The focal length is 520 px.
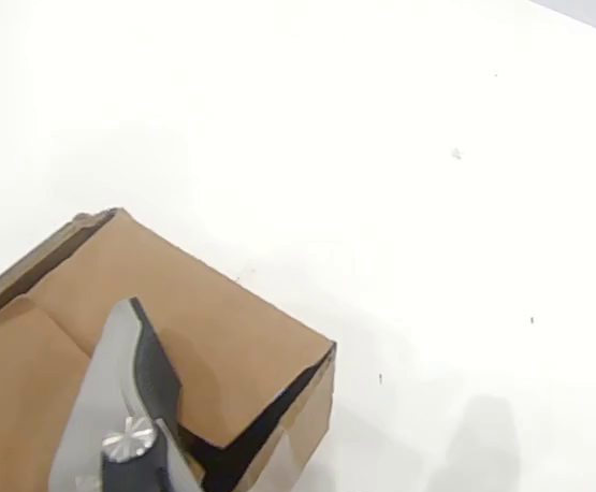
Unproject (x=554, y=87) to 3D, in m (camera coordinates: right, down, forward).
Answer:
(0.172, -0.107, 0.321)

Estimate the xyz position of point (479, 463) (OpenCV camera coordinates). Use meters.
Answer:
(0.073, 0.086, 0.193)

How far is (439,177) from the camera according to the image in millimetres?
275

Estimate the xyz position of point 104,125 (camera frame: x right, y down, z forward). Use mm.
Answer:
(-99, -65, 291)

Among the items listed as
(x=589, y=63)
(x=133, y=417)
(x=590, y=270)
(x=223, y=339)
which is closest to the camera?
(x=133, y=417)

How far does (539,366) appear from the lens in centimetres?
21.5

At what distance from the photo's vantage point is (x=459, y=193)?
0.27 m

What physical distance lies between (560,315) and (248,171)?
0.564ft

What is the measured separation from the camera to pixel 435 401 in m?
0.21

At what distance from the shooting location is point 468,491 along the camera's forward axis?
18.8cm

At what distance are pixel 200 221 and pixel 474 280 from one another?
5.32 inches

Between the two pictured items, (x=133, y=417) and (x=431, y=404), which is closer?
(x=133, y=417)

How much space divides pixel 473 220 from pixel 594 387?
0.10 meters

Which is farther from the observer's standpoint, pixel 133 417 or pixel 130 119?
pixel 130 119

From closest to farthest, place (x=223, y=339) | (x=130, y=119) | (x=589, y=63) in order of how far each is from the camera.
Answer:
(x=223, y=339)
(x=130, y=119)
(x=589, y=63)

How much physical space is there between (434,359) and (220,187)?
0.14 meters

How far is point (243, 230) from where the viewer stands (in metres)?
0.26

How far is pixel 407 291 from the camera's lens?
237mm

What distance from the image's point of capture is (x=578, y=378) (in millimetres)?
212

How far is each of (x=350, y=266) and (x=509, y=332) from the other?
3.15 inches

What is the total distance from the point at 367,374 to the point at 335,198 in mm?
95

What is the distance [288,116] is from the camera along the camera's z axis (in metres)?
0.30

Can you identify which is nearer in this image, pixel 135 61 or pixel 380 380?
pixel 380 380
